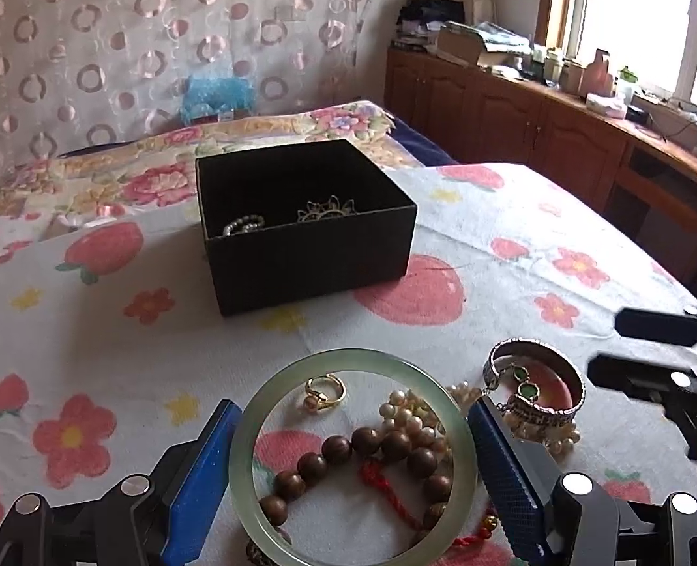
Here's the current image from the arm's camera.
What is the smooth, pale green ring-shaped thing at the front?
A bangle, possibly jade.
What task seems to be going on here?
The gripper seems to be picking up pieces of jewelry, probably to put them in the open box.
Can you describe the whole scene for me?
A table covered with a white cloth printed with strawberries and flowers holds an open black box and several pieces of jewelry, with gripper jaws in the foreground. Behind it are a bed with a floral cover and a pale surface patterned with circles. Along the right, a wooden cabinet cluttered with household items runs below a bright window.
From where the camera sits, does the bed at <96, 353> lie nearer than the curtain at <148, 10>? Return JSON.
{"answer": true}
